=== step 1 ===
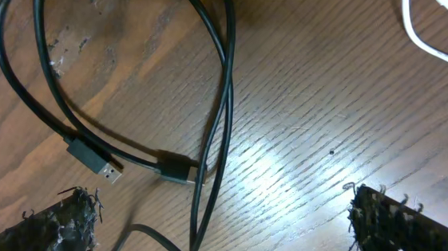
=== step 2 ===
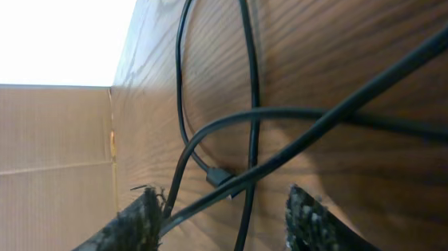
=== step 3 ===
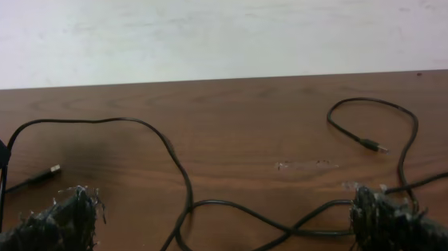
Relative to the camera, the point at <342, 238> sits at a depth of 25.7 centimeters.
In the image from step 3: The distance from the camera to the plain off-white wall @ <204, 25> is 54.4 centimeters.
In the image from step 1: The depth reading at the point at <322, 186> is 18.0 centimeters.
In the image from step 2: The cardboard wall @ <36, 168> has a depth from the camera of 60.5 centimeters.
